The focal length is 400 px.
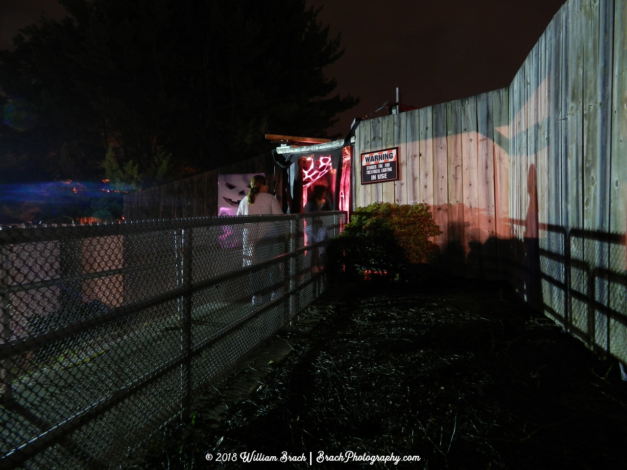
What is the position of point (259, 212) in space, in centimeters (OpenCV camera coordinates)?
(-76, -31, 565)

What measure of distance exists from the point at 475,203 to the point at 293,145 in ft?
19.2

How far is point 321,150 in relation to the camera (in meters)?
9.76

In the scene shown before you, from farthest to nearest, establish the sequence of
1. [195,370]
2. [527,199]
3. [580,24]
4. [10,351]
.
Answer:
[527,199] → [580,24] → [195,370] → [10,351]

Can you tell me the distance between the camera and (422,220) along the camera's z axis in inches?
271

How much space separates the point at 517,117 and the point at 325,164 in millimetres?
4707

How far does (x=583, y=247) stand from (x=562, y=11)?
2393mm

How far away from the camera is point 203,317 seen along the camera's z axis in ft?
9.45

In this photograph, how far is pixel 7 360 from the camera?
5.01 ft

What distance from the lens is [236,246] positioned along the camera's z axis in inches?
136

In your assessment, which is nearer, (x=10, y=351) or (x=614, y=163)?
(x=10, y=351)

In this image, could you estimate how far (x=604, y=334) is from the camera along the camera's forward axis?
3.15 meters

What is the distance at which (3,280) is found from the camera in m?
1.52

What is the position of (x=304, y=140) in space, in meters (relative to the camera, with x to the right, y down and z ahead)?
(-0.23, -2.50, 10.63)

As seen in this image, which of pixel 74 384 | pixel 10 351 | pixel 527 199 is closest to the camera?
pixel 10 351

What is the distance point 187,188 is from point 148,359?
13.4m

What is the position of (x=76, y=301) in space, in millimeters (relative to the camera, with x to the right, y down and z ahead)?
(-1082, 306, 1831)

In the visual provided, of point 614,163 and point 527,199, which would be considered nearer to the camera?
point 614,163

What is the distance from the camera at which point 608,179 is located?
306 centimetres

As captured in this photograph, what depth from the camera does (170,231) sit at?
2504 millimetres

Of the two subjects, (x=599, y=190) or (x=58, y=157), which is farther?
(x=58, y=157)

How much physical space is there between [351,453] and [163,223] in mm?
1674

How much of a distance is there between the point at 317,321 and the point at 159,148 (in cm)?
1518
